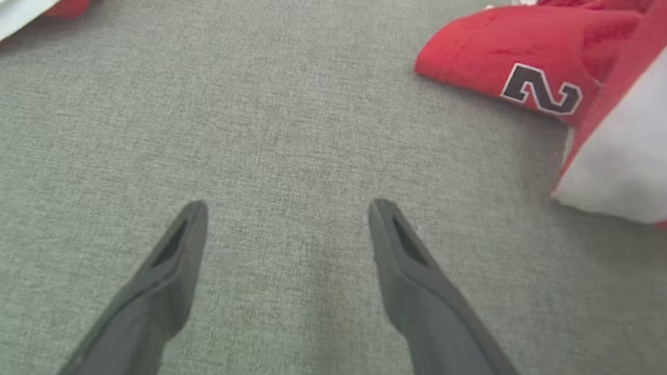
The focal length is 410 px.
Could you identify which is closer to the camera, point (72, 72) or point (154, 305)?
point (154, 305)

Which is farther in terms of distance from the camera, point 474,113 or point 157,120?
point 474,113

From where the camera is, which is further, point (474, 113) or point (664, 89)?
point (474, 113)

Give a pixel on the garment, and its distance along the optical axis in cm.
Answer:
[664,92], 15.2 cm

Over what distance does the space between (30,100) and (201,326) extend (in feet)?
0.45

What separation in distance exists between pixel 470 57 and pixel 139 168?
0.17 meters

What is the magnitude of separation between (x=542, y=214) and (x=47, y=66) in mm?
248

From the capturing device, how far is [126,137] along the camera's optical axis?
0.547 ft

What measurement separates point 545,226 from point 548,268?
2.1cm

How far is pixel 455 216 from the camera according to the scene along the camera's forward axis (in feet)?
0.58

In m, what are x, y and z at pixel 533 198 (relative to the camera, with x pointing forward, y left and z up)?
(0.193, -0.091, -0.005)

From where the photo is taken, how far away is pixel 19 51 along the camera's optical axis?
18.6cm

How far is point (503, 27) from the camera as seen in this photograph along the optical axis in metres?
0.21

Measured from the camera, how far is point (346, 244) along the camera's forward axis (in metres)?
0.16

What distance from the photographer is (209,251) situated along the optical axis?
14.6 centimetres

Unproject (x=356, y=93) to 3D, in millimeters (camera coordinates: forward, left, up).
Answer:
(212, -12, 49)

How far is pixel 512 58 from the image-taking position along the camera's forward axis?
20.6 centimetres

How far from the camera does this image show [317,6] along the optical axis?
0.874 ft
